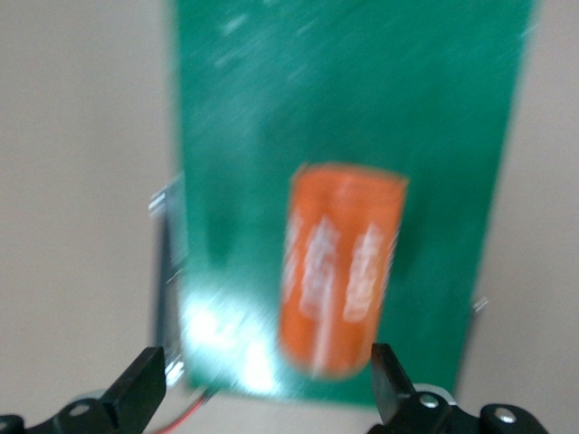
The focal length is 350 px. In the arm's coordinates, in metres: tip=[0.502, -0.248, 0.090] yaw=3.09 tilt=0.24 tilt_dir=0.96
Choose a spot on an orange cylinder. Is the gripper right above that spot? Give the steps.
Orange cylinder: pixel (345, 216)
Where the gripper would land: (279, 320)
Offset right in the picture ≈ 0.033 m
Offset up in the picture ≈ 0.070 m
Picture right, in the arm's axes = (cos(yaw), sin(yaw)) = (cos(3.09), sin(3.09)) = (-0.999, 0.052)
Picture up, in the arm's axes = (-sin(yaw), cos(yaw)) = (-0.052, -0.999)
Move = offset right × picture right + offset up × picture up = 0.033 × (-0.999, 0.052) + 0.070 × (-0.052, -0.999) = (-0.037, -0.068) m
Goal = tip + move = (0.502, -0.248) + (-0.037, -0.068) = (0.465, -0.316) m
Length of the move = √((-0.037)² + (-0.068)²) = 0.077 m
Lined up (within 0.02 m)? 0.077 ≥ 0.02, so no
